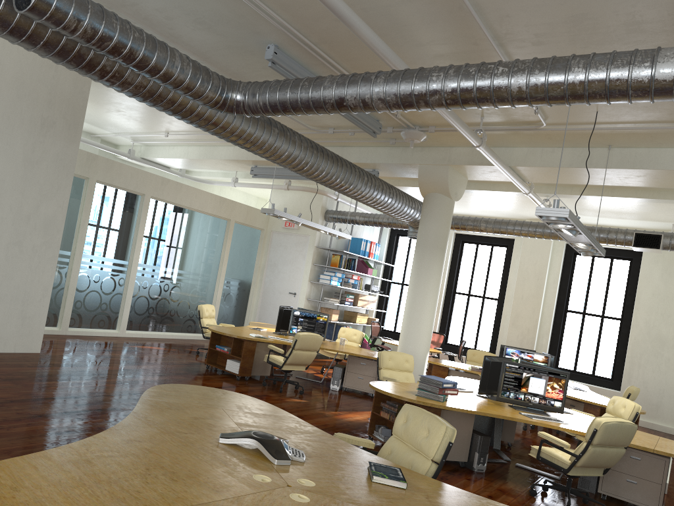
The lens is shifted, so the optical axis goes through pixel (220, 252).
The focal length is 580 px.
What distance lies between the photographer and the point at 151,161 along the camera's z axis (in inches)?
580

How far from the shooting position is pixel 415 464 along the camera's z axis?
13.2ft

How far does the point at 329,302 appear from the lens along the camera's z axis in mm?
14555

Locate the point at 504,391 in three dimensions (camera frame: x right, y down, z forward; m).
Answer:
(3.48, 1.69, 7.15)

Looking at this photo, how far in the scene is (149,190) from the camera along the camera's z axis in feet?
40.5

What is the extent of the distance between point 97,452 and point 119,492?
482mm

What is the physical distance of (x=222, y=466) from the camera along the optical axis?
309 cm

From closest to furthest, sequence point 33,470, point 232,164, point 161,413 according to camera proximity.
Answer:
point 33,470 < point 161,413 < point 232,164

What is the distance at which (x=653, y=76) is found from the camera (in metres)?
3.74

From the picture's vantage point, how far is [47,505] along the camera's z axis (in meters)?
2.28

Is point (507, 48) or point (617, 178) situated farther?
point (617, 178)

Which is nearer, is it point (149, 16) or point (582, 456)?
point (582, 456)

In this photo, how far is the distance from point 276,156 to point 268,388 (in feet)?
12.8

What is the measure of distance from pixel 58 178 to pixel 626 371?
13.2 m

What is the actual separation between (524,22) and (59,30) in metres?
4.07

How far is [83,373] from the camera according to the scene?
8.09 meters

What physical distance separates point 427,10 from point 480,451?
4860 millimetres

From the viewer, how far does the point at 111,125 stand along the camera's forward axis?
42.0 feet

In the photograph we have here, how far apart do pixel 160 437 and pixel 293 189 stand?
37.9 feet

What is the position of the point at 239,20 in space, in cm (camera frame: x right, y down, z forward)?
(20, -251, 629)

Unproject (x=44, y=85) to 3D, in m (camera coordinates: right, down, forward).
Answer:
(-2.56, -2.43, 8.51)

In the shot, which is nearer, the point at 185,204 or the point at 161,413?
the point at 161,413

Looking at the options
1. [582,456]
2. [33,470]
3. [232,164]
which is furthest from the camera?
[232,164]
